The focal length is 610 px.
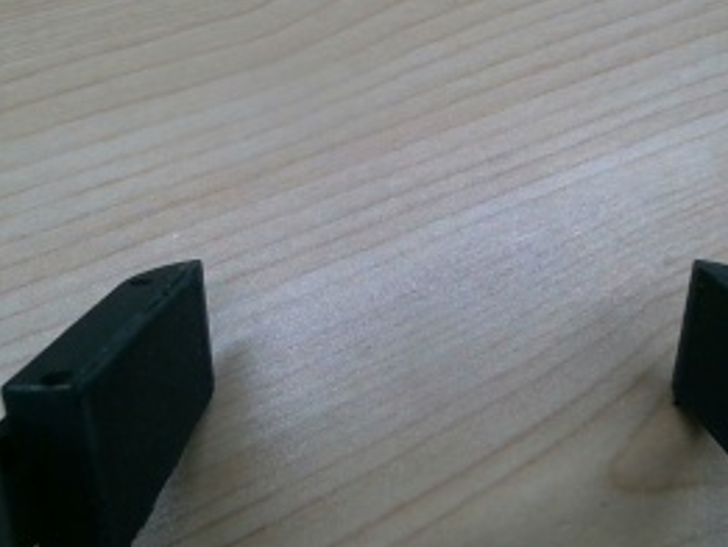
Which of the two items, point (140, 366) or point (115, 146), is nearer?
point (140, 366)

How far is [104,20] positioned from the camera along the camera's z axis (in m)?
0.146

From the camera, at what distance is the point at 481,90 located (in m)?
0.133

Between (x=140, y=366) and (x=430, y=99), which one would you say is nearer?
(x=140, y=366)

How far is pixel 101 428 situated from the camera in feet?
0.201

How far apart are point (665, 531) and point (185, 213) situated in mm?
100

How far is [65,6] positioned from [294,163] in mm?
76

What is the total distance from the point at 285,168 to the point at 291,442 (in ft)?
0.181

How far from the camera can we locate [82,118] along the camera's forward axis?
0.132 meters

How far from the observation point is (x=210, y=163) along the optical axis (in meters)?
0.125

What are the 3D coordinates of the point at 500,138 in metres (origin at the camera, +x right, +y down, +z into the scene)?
(0.029, -0.029, 0.127)

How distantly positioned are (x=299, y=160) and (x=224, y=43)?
3.9cm

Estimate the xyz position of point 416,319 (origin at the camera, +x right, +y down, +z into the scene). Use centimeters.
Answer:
(1.0, 0.8, 10.9)

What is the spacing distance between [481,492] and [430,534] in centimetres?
1.0

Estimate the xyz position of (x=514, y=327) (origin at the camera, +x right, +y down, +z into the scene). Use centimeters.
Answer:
(2.7, 1.0, 10.8)

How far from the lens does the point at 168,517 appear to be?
9.5 cm

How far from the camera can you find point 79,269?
0.115 m

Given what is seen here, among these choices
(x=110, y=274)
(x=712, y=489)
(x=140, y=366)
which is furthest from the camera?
(x=110, y=274)

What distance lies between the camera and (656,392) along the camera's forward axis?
0.101m

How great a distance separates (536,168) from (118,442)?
9.3cm

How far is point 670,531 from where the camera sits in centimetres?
9.2

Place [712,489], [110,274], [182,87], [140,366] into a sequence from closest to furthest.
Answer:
1. [140,366]
2. [712,489]
3. [110,274]
4. [182,87]
